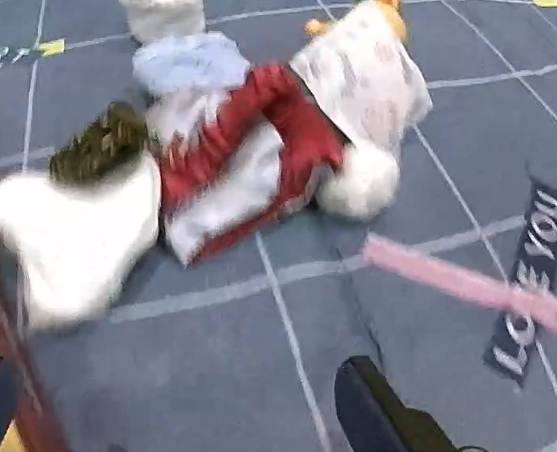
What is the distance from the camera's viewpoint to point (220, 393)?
0.201 metres

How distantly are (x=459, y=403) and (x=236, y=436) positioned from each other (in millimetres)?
101

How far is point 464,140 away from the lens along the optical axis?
0.307m

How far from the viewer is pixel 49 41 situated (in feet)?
1.186

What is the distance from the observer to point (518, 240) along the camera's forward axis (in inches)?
10.25

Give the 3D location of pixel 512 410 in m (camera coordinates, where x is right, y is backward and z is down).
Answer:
(0.113, -0.201, 0.083)

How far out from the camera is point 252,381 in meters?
0.205

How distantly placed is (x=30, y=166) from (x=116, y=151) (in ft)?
0.311

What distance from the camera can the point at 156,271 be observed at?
0.773 ft

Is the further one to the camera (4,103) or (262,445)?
(4,103)

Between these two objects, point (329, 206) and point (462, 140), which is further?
point (462, 140)

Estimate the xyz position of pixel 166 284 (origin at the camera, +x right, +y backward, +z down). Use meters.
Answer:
(-0.054, -0.232, 0.028)

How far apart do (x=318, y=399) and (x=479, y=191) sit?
16.1 cm

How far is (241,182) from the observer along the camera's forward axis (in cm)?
23.3

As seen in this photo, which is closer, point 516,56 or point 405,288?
point 405,288

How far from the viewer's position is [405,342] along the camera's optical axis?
220 mm

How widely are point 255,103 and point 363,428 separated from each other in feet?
0.539
